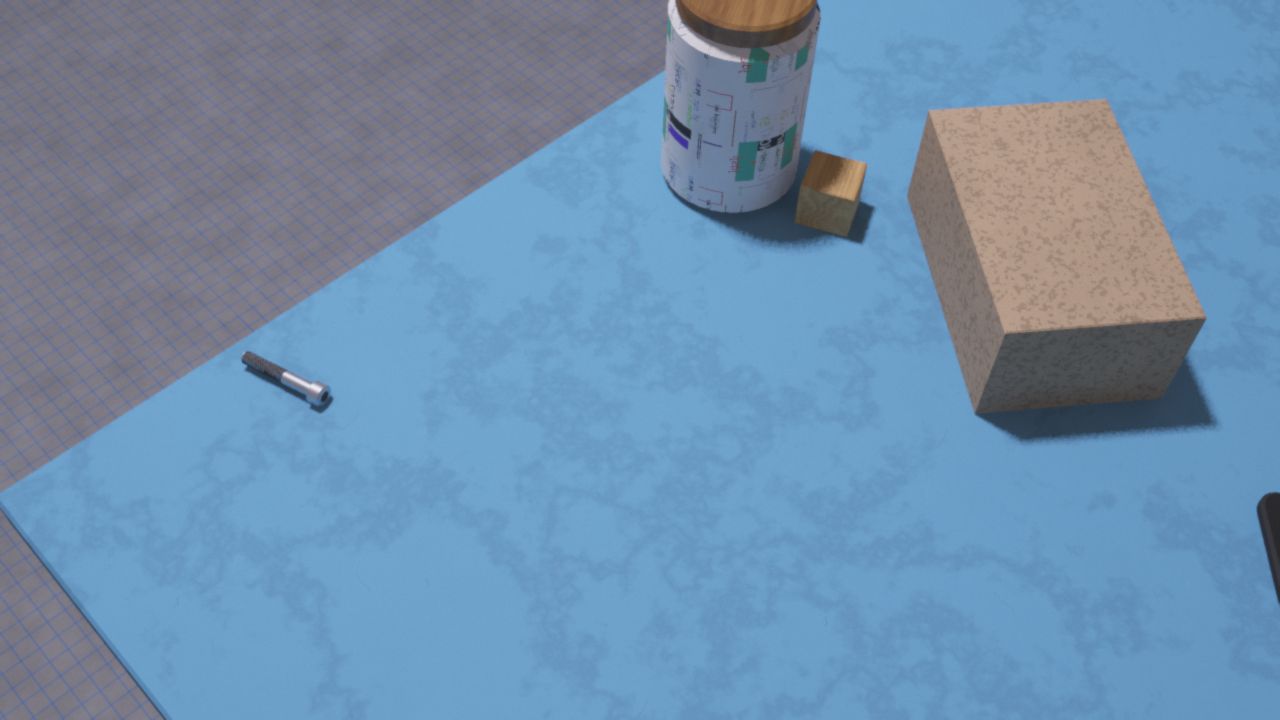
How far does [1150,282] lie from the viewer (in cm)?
71.4

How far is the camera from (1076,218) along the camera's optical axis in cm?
74.0

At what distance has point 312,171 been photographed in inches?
83.26

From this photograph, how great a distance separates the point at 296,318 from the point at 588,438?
18.4cm

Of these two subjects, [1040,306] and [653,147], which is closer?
[1040,306]

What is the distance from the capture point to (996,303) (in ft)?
2.31

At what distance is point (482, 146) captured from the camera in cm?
215.5

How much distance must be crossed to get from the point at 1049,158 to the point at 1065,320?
4.56 inches

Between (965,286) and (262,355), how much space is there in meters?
0.39

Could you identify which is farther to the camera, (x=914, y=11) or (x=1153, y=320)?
(x=914, y=11)

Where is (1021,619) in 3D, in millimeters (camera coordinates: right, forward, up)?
(187, 677, -127)

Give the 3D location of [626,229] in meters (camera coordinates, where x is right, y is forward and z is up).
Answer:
(-0.008, 0.825, 0.078)

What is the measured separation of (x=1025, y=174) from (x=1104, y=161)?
0.05 m

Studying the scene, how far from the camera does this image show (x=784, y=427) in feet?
2.43

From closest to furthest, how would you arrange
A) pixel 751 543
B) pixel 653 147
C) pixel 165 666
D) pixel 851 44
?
1. pixel 165 666
2. pixel 751 543
3. pixel 653 147
4. pixel 851 44

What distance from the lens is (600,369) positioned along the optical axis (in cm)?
76.2

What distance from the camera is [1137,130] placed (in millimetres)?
886

